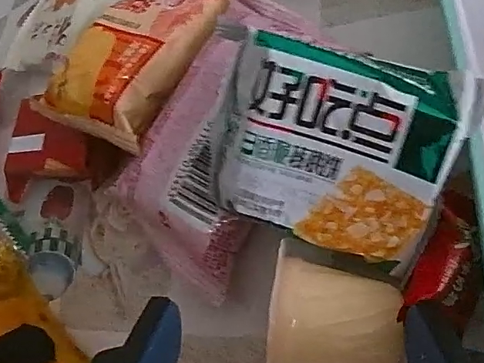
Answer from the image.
the green packet at (333, 147) measured width ... 6 cm
real distance the green packet at (333, 147) to the pink packet at (166, 182) ... 6 cm
greater camera distance (the green packet at (333, 147), the pink packet at (166, 182)) ... the pink packet
